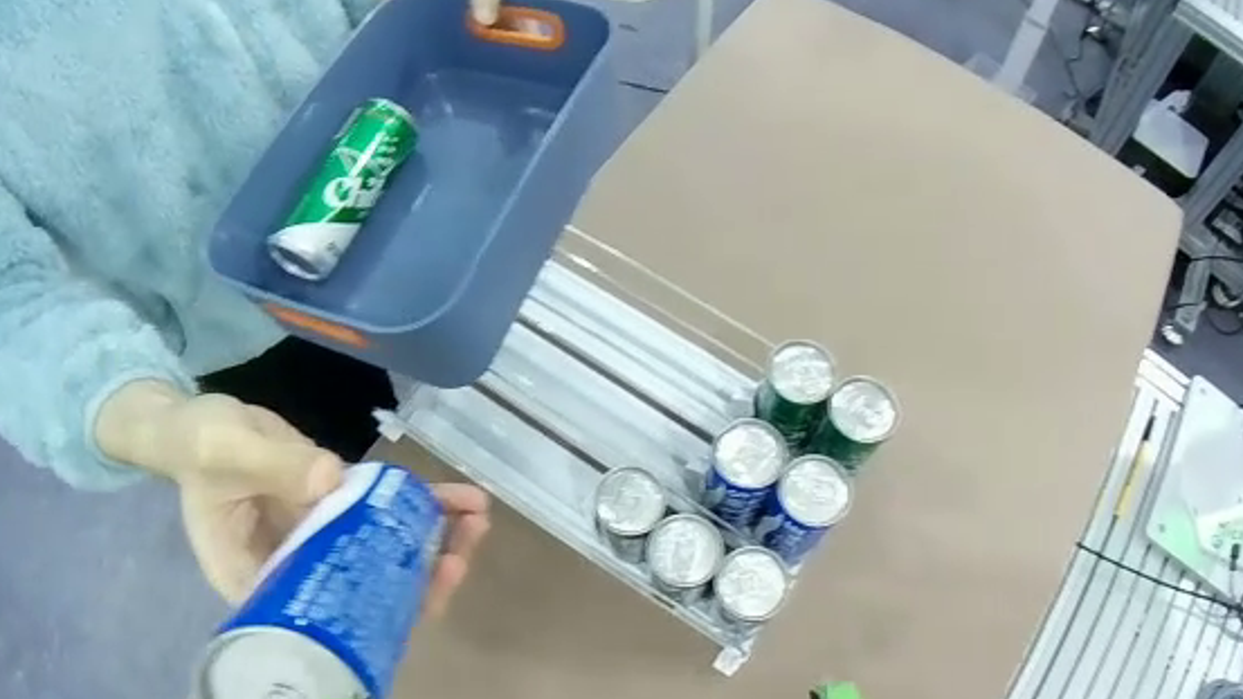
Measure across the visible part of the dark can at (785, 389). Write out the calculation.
True size: about 4.8 cm
Edge pixels: (763, 381), (824, 405)
Size in pixels = sqrt((824 - 763)^2 + (405 - 381)^2) = 66 px
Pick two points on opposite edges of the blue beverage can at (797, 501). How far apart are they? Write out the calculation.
True size: about 4.9 cm
Edge pixels: (777, 483), (829, 531)
Size in pixels = sqrt((829 - 777)^2 + (531 - 483)^2) = 71 px
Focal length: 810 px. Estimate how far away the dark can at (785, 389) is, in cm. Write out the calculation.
Distance = focal length * true size / size in pixels = 810 * 4.8 / 66 = 58.9 cm
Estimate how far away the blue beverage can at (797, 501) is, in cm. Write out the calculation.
Distance = focal length * true size / size in pixels = 810 * 4.9 / 71 = 55.9 cm
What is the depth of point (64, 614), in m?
1.578
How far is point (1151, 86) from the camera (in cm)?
136.7
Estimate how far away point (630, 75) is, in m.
2.011
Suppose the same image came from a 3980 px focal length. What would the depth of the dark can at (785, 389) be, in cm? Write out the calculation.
Distance = focal length * true size / size in pixels = 3980 * 4.8 / 66 = 289.5 cm
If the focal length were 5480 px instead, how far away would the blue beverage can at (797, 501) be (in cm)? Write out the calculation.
Distance = focal length * true size / size in pixels = 5480 * 4.9 / 71 = 378.2 cm
